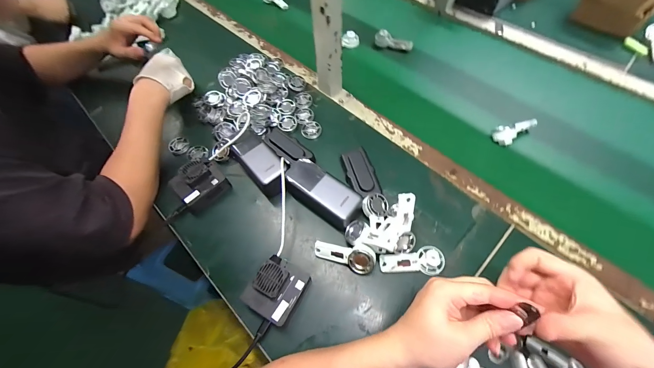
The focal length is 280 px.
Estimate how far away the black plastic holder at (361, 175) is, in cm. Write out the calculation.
Endpoints: (351, 150), (367, 194)
Physical size: about 8.5 cm
Size in pixels = sqrt((367 - 351)^2 + (194 - 150)^2) = 47 px
Depth = focal length * physical size / size in pixels = 280 * 8.5 / 47 = 50.6 cm
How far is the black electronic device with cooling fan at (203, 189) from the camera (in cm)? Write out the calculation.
Endpoints: (176, 211), (224, 175)
Physical size: about 10.7 cm
Size in pixels = sqrt((224 - 176)^2 + (211 - 175)^2) = 60 px
Depth = focal length * physical size / size in pixels = 280 * 10.7 / 60 = 49.9 cm
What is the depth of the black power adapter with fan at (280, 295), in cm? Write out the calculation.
Endpoints: (294, 264), (260, 315)
Physical size: about 8.8 cm
Size in pixels = sqrt((294 - 260)^2 + (315 - 264)^2) = 61 px
Depth = focal length * physical size / size in pixels = 280 * 8.8 / 61 = 40.4 cm
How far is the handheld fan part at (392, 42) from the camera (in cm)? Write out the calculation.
Endpoints: (374, 36), (413, 46)
Physical size: about 9.9 cm
Size in pixels = sqrt((413 - 374)^2 + (46 - 36)^2) = 40 px
Depth = focal length * physical size / size in pixels = 280 * 9.9 / 40 = 69.3 cm
